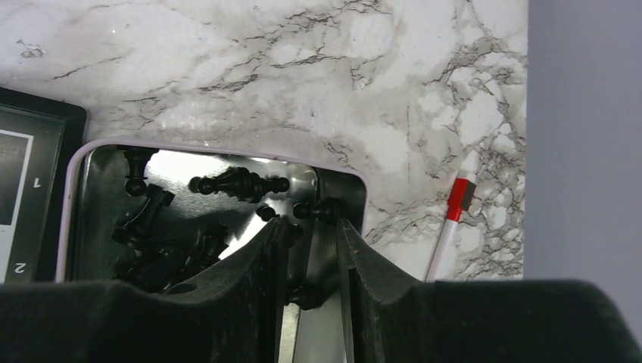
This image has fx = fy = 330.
distance from camera to the red-capped marker at (452,219):
0.257m.
the spot at (228,163) or the spot at (39,182) farther away:
The spot at (228,163).
dist the pink tin at (227,166) to the red-capped marker at (452,219):
0.180m.
